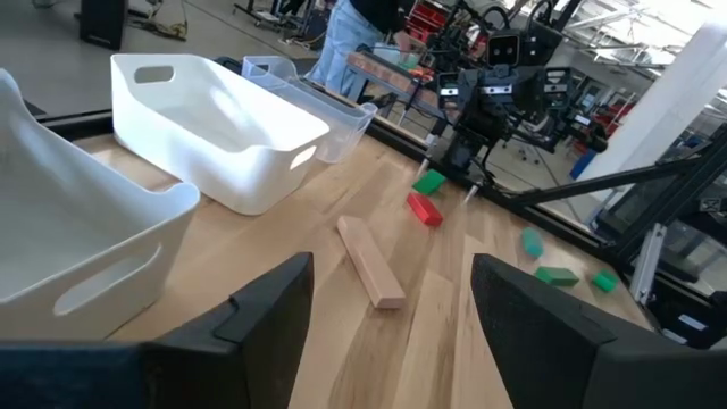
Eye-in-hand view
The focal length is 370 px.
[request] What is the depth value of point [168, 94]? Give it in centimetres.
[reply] 42.9 cm.
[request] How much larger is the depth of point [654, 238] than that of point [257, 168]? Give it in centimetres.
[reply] 31.6 cm.
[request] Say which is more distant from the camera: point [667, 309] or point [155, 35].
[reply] Point [155, 35].
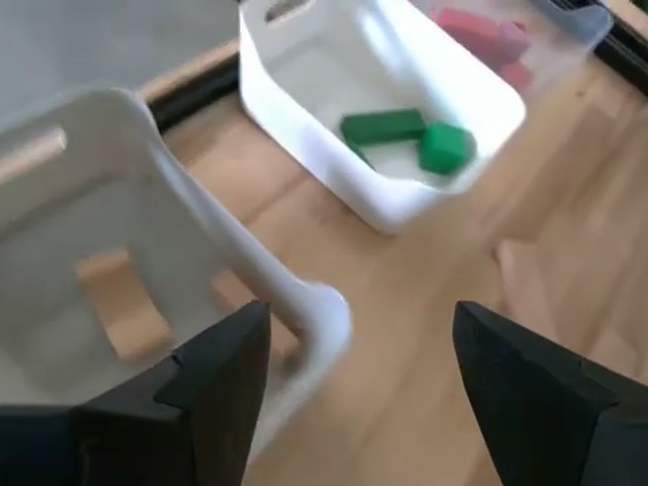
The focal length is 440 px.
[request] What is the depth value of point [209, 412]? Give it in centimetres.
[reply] 6.4 cm.
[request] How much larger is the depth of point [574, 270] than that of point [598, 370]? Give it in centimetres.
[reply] 31.2 cm.
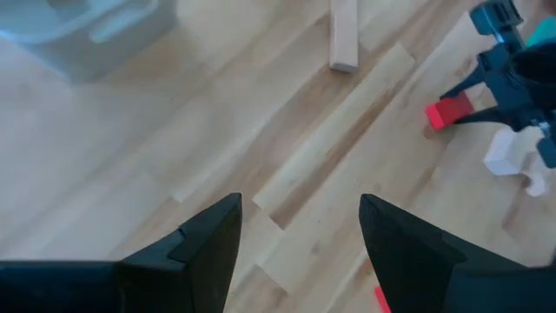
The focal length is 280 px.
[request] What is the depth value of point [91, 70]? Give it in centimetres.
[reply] 23.2 cm.
